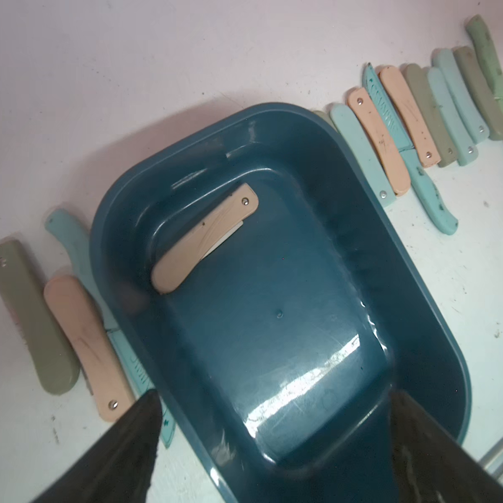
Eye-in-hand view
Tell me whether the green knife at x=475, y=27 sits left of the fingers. No
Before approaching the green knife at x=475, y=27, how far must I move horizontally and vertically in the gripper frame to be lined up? Right 21.8 cm and up 14.9 cm
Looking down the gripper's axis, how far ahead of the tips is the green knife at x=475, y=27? Roughly 30.1 cm
